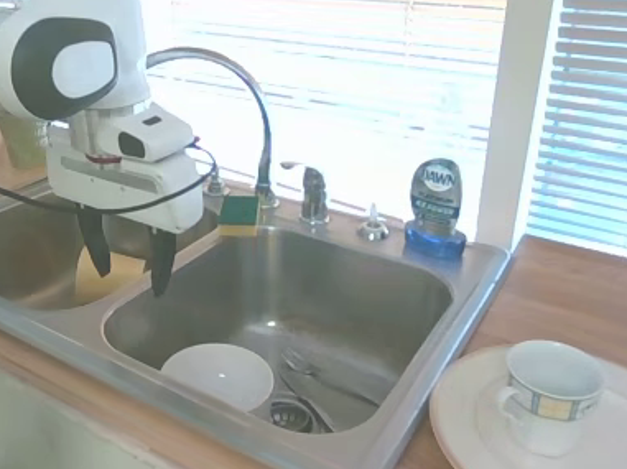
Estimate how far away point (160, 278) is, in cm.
70.9
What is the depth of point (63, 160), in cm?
71.4
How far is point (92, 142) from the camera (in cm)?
63.1
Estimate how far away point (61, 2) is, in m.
0.55
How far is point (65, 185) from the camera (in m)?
0.73
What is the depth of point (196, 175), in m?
0.65
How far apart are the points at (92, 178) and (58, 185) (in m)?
0.06
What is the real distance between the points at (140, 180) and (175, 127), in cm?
6.4
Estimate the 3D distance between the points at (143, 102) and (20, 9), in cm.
14.5
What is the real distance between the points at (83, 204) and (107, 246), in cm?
6.0
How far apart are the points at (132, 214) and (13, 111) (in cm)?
17.7
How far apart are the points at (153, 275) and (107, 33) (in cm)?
26.6
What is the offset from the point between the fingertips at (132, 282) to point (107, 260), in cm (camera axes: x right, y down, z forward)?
-3.2, -2.4, 1.5
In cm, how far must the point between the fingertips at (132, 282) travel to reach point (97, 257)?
5.0
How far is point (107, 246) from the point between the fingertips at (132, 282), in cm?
5.3
